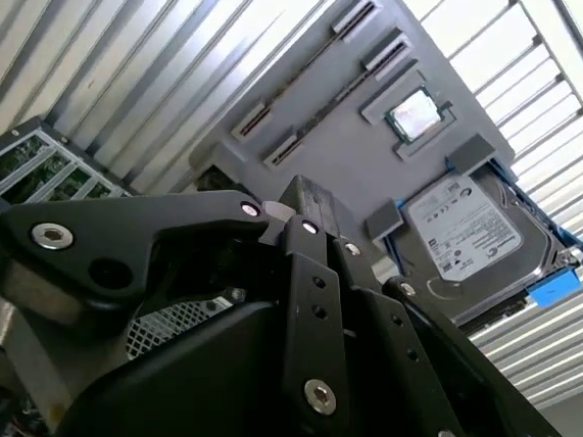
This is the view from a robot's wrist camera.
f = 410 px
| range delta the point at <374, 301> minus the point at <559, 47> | -0.219 meters |
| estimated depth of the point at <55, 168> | 0.327 meters |
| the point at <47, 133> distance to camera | 0.341 meters |
